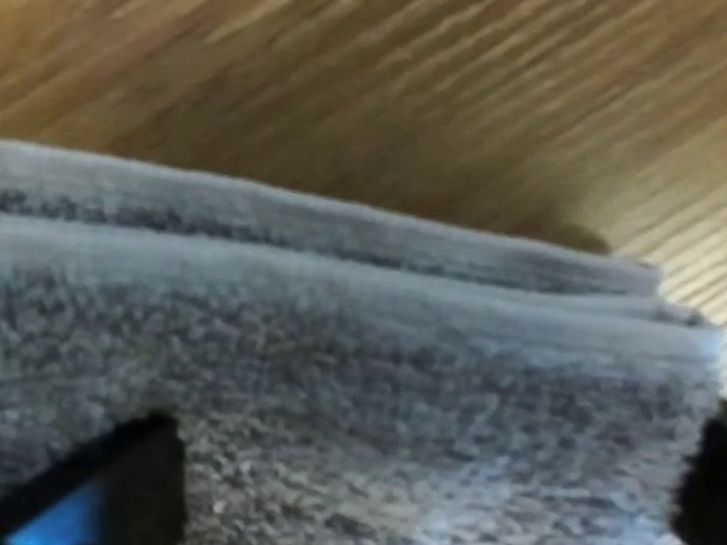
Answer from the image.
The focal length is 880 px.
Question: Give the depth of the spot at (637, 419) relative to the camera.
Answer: 5.6 inches or so.

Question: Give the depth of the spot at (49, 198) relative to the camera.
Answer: 4.6 inches or so.

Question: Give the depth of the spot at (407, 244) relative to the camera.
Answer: 5.3 inches or so.

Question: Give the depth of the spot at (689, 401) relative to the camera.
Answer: 5.5 inches or so.

